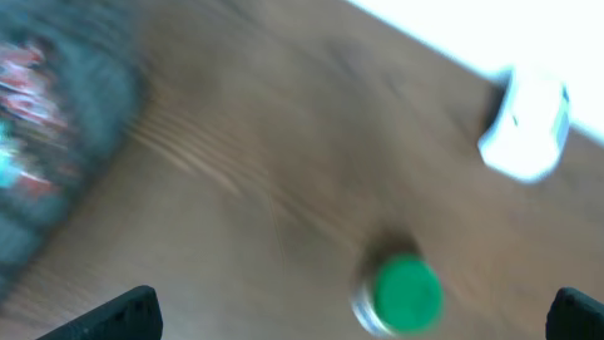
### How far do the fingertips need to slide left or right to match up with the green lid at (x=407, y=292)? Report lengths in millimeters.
52mm right

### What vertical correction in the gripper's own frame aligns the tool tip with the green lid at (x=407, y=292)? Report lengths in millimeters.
199mm down

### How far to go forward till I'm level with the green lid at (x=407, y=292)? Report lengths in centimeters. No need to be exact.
22cm

